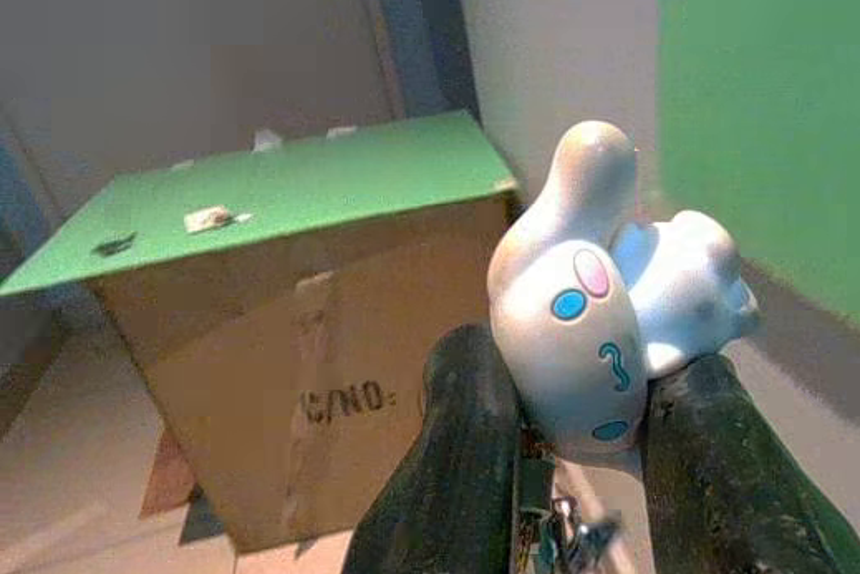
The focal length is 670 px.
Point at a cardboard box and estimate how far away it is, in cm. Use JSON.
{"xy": [327, 274], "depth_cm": 80.1}
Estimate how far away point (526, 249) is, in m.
0.09
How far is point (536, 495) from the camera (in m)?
0.09
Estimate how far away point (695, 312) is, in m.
0.09
